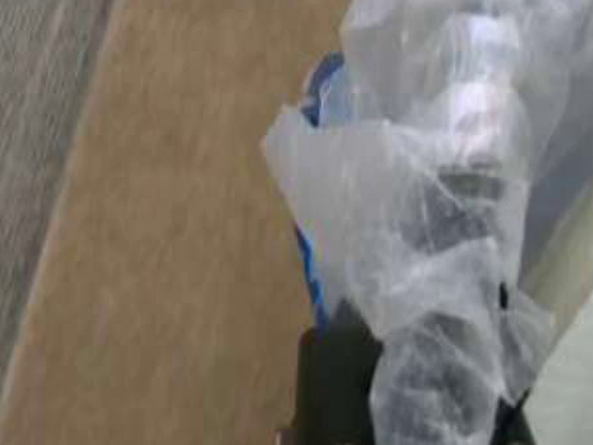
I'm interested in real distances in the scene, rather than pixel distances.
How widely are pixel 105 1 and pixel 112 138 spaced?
114 mm

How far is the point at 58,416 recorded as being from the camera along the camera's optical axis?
1.353ft

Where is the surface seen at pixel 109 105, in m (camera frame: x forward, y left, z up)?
(0.522, 0.146, 0.068)

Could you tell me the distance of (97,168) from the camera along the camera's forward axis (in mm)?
497

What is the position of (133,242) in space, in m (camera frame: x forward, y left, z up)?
(0.473, 0.117, -0.012)

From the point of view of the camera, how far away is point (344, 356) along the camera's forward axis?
0.113 m

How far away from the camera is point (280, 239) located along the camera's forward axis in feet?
1.609

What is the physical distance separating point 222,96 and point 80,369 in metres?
0.206

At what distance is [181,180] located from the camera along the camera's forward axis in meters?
0.503

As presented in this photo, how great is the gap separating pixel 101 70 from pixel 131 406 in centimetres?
22.0

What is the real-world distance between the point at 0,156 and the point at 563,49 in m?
0.462

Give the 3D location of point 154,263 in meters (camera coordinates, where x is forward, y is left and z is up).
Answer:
(0.469, 0.101, -0.023)

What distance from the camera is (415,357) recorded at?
103 mm

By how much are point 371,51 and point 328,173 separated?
22mm

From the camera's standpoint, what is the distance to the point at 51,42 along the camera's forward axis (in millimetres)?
546

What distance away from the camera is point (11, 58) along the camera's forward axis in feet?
1.752

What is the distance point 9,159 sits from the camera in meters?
0.495

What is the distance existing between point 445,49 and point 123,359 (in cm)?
36.0

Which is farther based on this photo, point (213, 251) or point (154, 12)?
point (154, 12)
